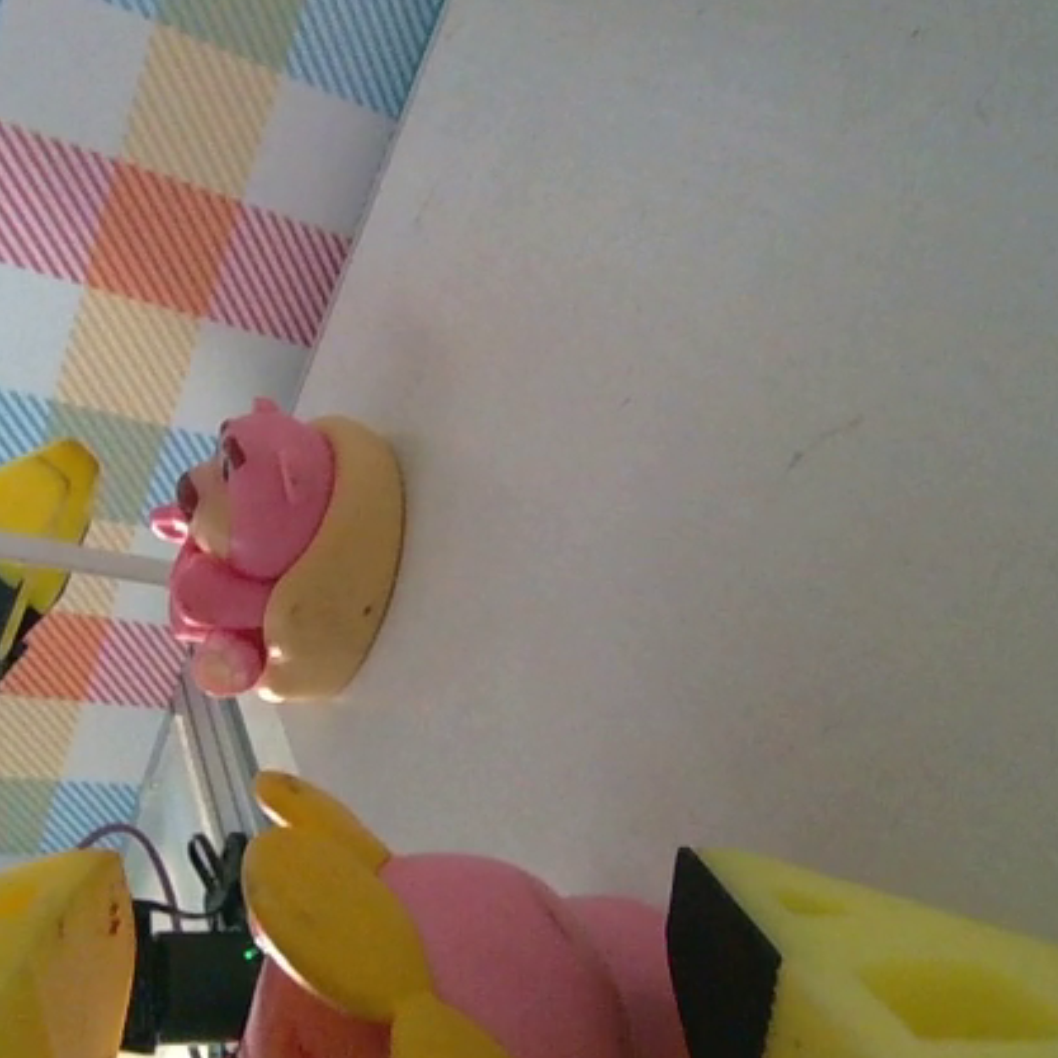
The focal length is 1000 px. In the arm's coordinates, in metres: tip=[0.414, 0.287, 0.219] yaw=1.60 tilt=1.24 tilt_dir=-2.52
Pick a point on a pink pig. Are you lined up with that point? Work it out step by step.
Pink pig: at (244, 516)
Going straight down, the gripper lands at: (397, 896)
Error right in the picture ≈ -0.077 m
Error up in the picture ≈ 0.075 m
Picture right, in the arm's axes = (cos(yaw), sin(yaw)) = (cos(1.60), sin(1.60)) = (-0.029, 1.000)
Picture up, in the arm's axes = (-sin(yaw), cos(yaw)) = (-1.000, -0.029)
Move = error right · picture right + error up · picture up = -0.077 · (-0.029, 1.000) + 0.075 · (-1.000, -0.029) = (-0.073, -0.079) m
Target = tip + move = (0.414, 0.287) + (-0.073, -0.079) = (0.341, 0.208) m
Distance to move = √((-0.073)² + (-0.079)²) = 0.108 m
Lined up (within 0.02 m)? 0.108 ≥ 0.02, so no
